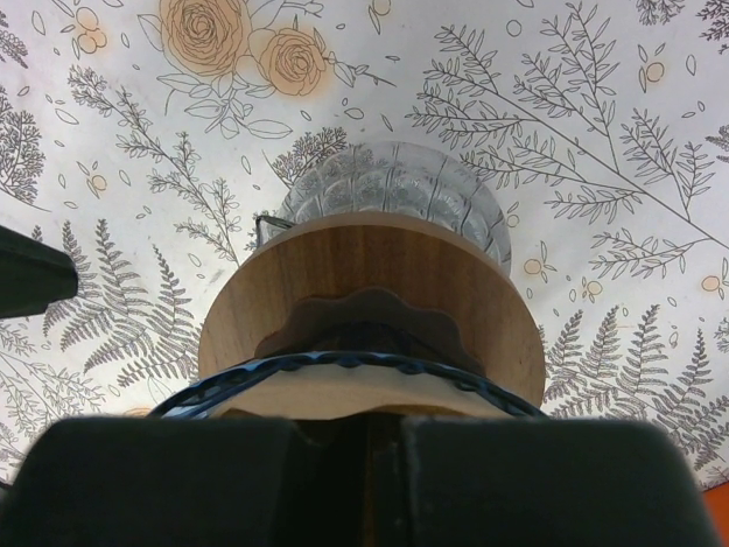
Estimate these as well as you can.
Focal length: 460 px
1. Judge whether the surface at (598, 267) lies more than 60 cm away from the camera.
nope
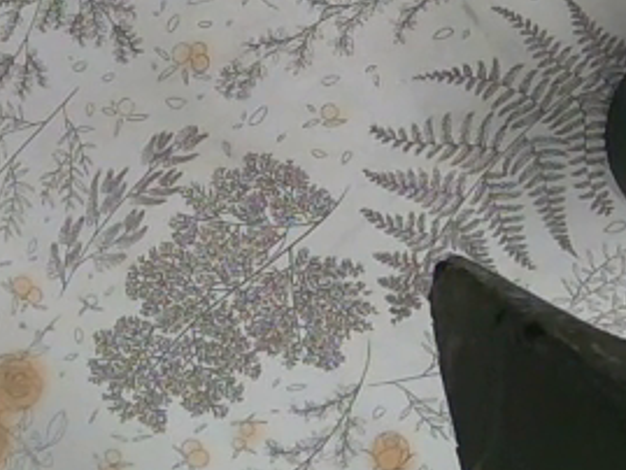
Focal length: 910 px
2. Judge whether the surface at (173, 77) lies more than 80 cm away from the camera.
nope
